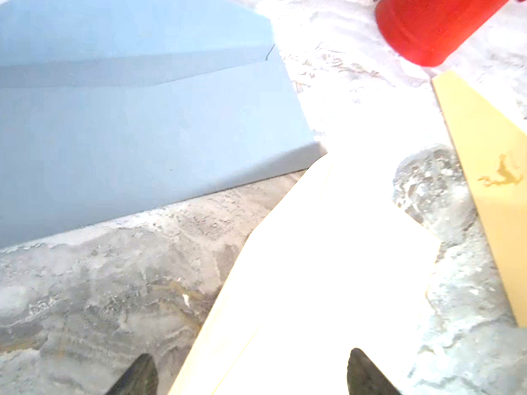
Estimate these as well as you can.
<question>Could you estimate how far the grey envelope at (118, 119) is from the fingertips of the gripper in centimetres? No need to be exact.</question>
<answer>16</answer>
